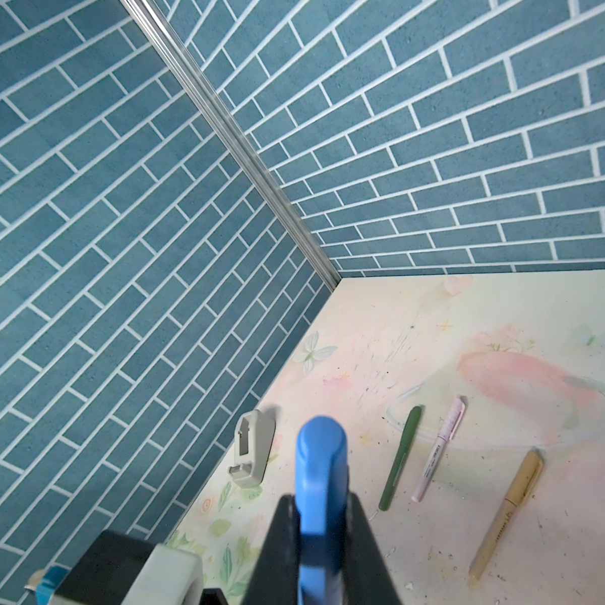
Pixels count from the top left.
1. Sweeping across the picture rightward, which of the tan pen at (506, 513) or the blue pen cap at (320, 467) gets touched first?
the blue pen cap
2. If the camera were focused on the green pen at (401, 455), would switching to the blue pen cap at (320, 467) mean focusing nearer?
yes
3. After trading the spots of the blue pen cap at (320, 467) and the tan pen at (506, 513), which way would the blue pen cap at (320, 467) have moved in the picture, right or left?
right
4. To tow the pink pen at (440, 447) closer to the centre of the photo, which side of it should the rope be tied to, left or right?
left
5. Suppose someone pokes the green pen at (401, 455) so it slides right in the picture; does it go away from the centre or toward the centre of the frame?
away from the centre
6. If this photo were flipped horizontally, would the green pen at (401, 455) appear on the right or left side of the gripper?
left
